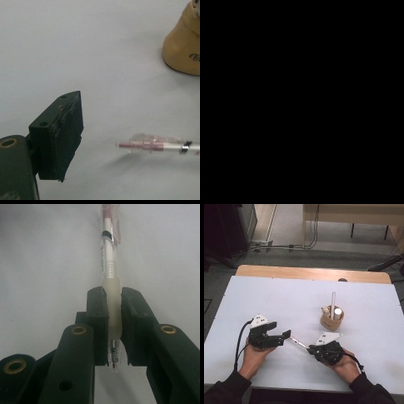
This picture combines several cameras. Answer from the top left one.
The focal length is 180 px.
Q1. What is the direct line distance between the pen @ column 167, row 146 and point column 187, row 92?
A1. Best guess: 10.9 cm.

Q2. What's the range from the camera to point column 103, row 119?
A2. The depth is 17.9 cm.

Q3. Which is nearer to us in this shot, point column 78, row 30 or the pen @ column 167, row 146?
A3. That would be the pen @ column 167, row 146.

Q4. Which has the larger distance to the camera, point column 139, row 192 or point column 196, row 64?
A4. That would be point column 196, row 64.

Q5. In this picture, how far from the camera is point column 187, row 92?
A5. That's 22.5 cm.

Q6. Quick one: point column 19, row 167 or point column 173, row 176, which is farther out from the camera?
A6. Point column 173, row 176 is the farther one.

